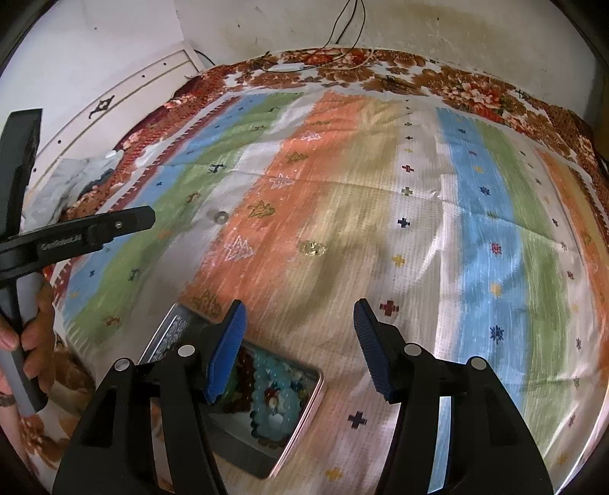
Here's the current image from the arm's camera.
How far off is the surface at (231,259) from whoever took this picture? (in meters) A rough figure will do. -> 0.28 m
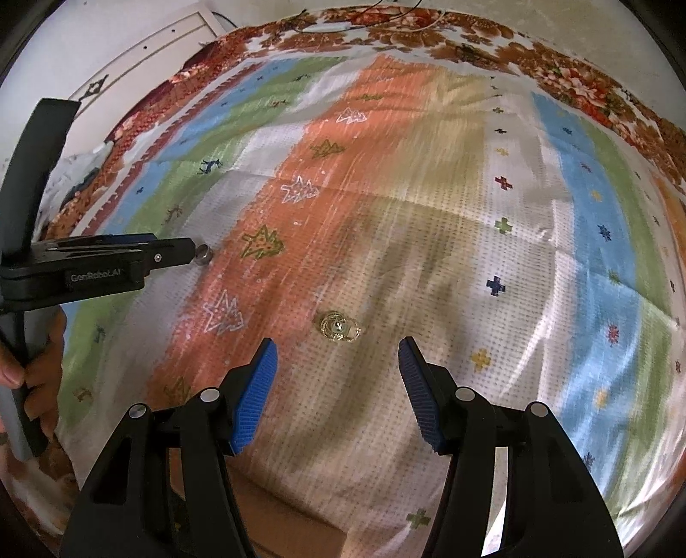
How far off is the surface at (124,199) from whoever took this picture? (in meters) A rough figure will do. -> 0.30 m
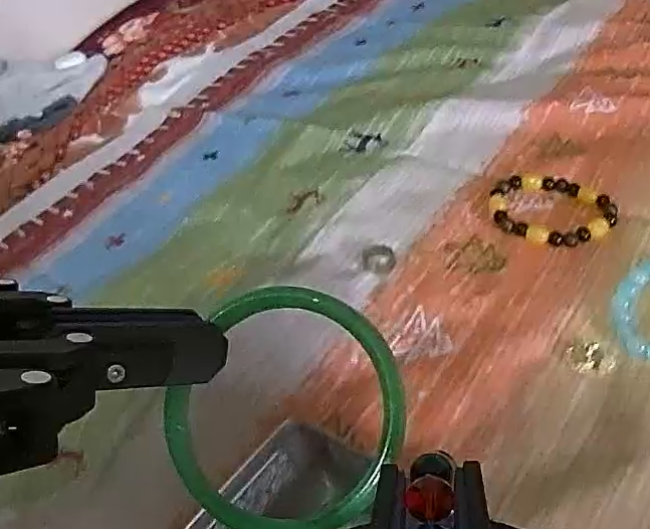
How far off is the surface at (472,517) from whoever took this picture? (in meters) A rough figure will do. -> 0.09 m
